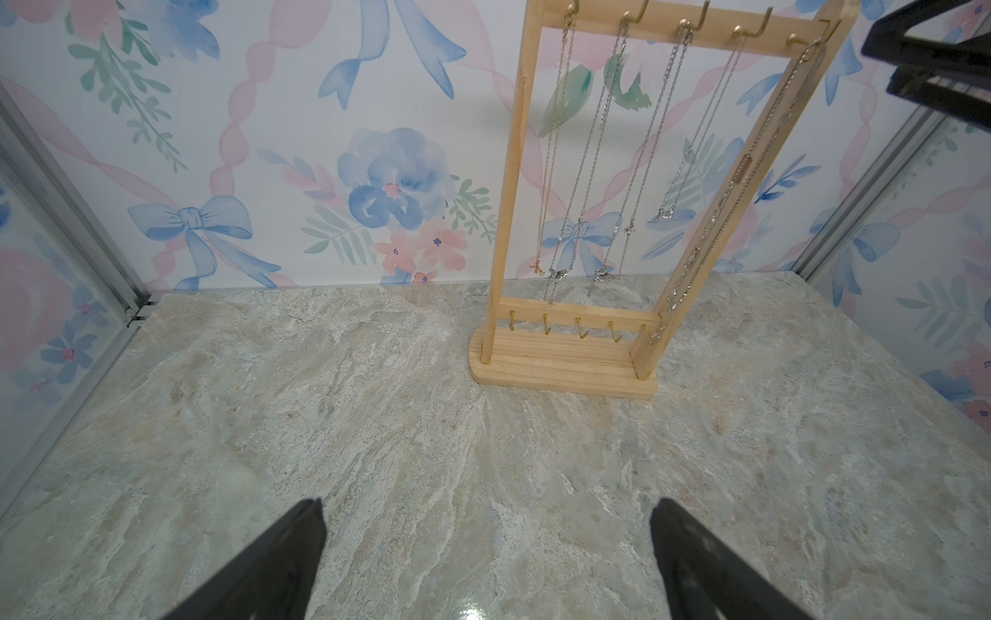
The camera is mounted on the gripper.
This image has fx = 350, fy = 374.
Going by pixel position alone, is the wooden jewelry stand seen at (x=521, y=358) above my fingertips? Yes.
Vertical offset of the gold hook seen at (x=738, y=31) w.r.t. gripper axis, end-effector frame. 14.5cm up.
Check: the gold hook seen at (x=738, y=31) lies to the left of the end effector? No.
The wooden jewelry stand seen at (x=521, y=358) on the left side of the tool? No.
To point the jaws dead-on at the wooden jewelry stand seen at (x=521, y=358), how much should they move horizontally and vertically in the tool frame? 4.4cm right; 16.8cm down.
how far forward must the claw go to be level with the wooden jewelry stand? 32.6cm.
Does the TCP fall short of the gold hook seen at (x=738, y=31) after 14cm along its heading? Yes.
